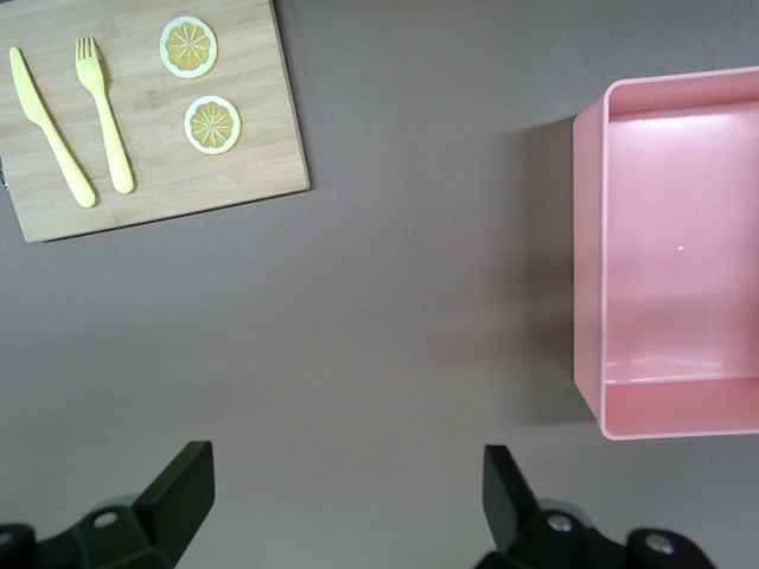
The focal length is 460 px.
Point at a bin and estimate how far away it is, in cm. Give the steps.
Position in the image: (588, 273)
Edge pixels: (665, 77), (665, 436)
Size in the image = 436 - 77 = 359 px
True size: about 32.2 cm
Distance from the camera = focal length * true size / size in the image = 460 * 32.2 / 359 = 41.3 cm
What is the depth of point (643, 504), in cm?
55.1
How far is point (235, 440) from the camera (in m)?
0.56
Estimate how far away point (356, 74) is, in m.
0.48
